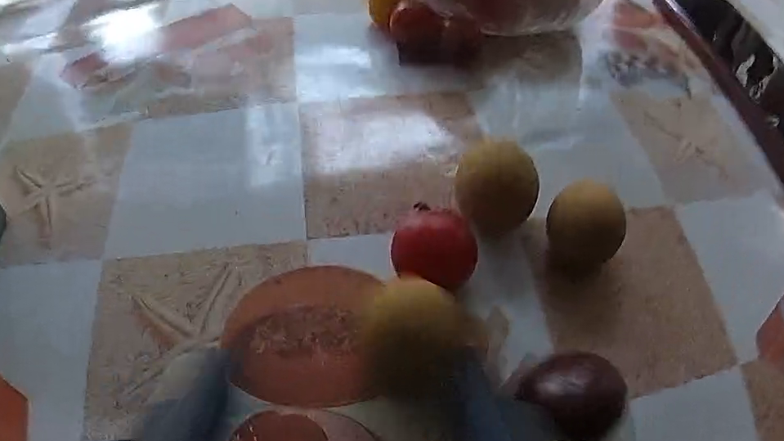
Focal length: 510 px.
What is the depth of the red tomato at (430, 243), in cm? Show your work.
Actual size ≈ 2.3 cm
Edge pixels: (395, 232), (476, 259)
Size in the image = √((476 - 395)² + (259 - 232)²) = 85 px
Depth = focal length · actual size / size in the image = 510 · 2.3 / 85 = 13.8 cm
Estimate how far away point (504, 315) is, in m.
0.133
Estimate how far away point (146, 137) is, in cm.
17.6
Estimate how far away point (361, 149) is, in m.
0.169
